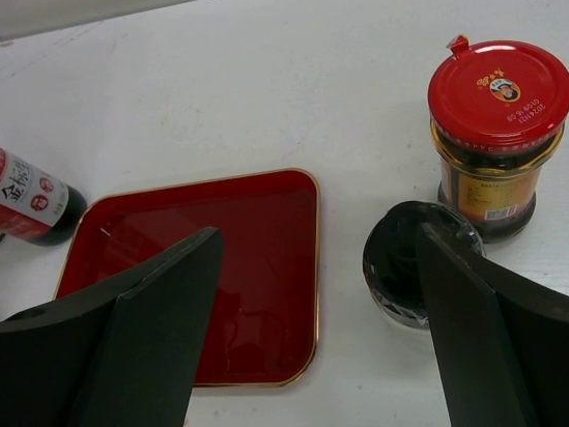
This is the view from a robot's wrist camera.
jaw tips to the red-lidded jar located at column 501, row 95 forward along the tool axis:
7.2 centimeters
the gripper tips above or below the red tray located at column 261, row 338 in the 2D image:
above
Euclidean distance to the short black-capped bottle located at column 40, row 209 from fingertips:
33.8 centimeters
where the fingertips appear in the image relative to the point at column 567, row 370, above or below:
above
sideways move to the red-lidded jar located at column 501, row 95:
right 8.5 centimeters
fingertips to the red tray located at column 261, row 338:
18.5 centimeters
